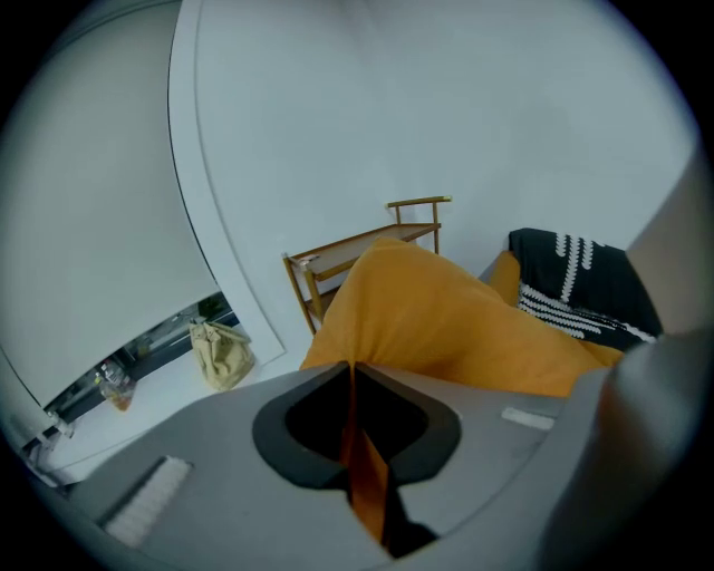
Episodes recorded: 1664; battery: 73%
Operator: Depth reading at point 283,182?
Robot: 22.0 inches
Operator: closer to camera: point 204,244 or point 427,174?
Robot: point 204,244
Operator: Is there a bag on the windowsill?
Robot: Yes, there is.
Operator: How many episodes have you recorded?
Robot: 1664 episodes
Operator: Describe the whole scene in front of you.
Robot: Your gripper is at the bottom of a wide fisheye view, facing a large orange cushion or cloth. Behind it are a plain white wall and a wooden piece of furniture, with a black and white patterned textile to the right. On the left, a mostly lowered blind covers a window, and a beige bag and a clear bottle sit on the sill.
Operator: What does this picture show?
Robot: It shows a fisheye view of a room with a large orange cushion or cloth in front of a gripper, a wooden piece of furniture by a white wall and a window with its blind mostly lowered.
